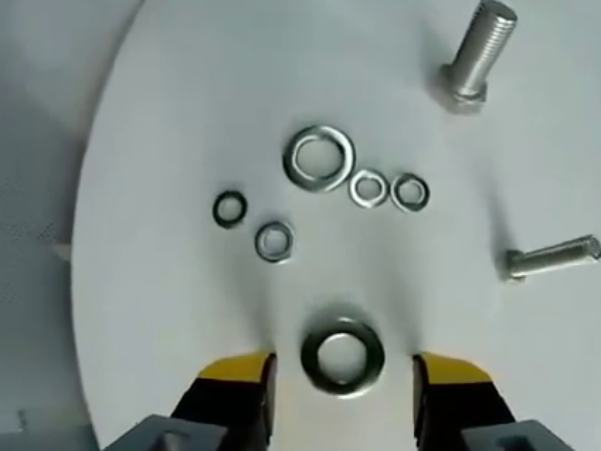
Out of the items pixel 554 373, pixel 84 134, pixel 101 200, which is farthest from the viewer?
pixel 84 134

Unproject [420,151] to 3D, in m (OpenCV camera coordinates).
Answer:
(0.059, -0.037, 0.138)

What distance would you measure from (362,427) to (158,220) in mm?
143

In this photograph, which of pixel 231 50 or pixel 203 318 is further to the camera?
pixel 231 50

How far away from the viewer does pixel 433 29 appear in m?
0.158

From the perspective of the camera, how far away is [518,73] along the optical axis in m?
0.143

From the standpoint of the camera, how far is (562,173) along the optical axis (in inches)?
4.89

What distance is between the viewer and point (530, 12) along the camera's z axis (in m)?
0.158

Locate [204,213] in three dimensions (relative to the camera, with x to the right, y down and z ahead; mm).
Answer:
(-48, -6, 145)

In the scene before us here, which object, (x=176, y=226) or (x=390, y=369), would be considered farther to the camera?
(x=176, y=226)

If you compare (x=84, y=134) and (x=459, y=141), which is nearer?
(x=459, y=141)

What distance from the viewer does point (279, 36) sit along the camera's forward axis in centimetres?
16.9

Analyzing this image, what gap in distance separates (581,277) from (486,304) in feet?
0.226

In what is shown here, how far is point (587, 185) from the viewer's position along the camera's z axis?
120 millimetres

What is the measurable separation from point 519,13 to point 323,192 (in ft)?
0.797

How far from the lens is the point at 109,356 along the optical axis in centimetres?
13.4

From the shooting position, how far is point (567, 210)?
119 millimetres

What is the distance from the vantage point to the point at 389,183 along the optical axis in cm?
13.6

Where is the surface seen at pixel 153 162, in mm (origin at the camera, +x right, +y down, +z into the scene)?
(-85, -36, 157)

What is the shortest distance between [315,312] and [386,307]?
1.21 inches

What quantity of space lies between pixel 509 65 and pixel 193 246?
0.735ft

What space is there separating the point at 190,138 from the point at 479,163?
0.513 ft

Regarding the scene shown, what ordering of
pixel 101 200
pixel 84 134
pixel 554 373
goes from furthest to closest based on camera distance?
pixel 84 134
pixel 101 200
pixel 554 373
